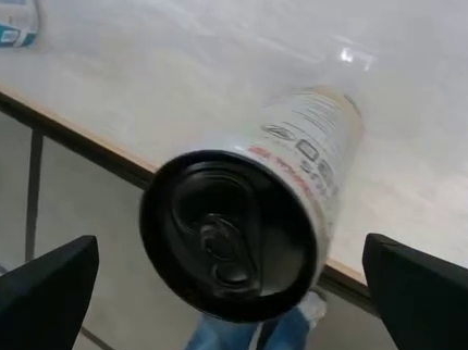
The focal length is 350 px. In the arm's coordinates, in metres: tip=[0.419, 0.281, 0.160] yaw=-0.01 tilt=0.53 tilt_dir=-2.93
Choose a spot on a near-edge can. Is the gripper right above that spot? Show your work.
Near-edge can: pixel (254, 207)
Going straight down, the gripper lands at: (239, 255)
Gap right in the image ≈ 0.004 m
Gap up in the image ≈ 0.018 m
Image right, in the arm's axes = (cos(yaw), sin(yaw)) = (cos(-0.01), sin(-0.01)) = (1.000, -0.010)
Image up, in the arm's axes = (-sin(yaw), cos(yaw)) = (0.010, 1.000)
Move = gap right · image right + gap up · image up = 0.004 · (1.000, -0.010) + 0.018 · (0.010, 1.000) = (0.004, 0.018) m
Target = tip + move = (0.419, 0.281) + (0.004, 0.018) = (0.423, 0.299) m
Length of the move = √(0.004² + 0.018²) = 0.018 m
Lined up (within 0.02 m)? 0.018 < 0.02, so yes
